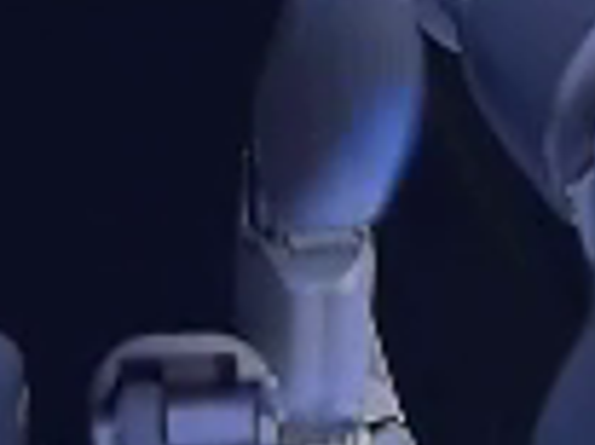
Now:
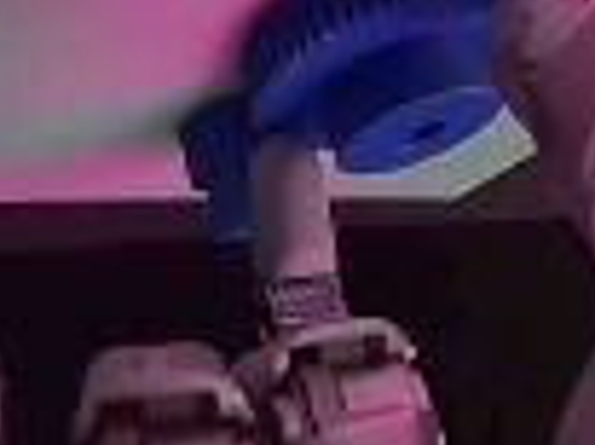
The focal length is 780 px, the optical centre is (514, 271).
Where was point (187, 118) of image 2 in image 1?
out of view
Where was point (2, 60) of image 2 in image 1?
out of view
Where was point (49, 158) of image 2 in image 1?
out of view
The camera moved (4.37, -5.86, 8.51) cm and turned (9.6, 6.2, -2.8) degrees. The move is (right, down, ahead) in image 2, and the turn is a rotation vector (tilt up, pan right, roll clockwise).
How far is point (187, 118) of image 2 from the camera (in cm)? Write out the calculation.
Match in image 1: out of view, so can't triangulate
Depth: about 15.6 cm
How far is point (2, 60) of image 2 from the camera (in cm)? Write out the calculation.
Match in image 1: out of view, so can't triangulate
Depth: about 10.8 cm
